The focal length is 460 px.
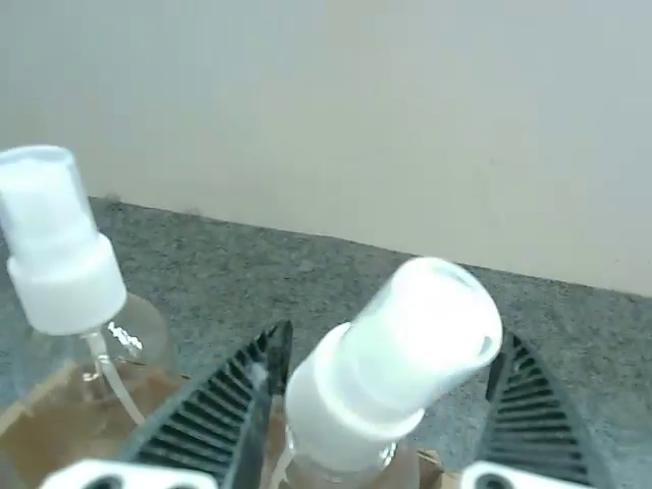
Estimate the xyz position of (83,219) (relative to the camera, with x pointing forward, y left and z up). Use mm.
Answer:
(104, 58, 6)

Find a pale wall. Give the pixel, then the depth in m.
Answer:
(408,111), 0.265 m

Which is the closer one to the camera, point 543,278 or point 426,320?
point 426,320

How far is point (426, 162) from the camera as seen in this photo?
0.280 metres

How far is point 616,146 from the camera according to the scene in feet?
0.824

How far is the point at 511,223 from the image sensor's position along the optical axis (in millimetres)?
291

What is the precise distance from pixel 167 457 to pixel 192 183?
0.896 ft

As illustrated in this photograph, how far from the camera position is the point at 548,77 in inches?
9.41

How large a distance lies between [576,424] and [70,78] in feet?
1.104

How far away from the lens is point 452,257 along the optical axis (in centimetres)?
31.4

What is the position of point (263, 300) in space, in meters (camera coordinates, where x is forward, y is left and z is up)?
(0.271, 0.044, -0.033)

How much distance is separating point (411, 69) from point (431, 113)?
1.06 inches

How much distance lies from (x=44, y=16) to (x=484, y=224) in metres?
0.301

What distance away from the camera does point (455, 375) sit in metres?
0.067

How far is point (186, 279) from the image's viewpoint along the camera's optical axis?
28.1cm

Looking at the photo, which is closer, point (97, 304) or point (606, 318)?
point (97, 304)

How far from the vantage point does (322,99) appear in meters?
0.271

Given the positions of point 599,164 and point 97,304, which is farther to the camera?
point 599,164
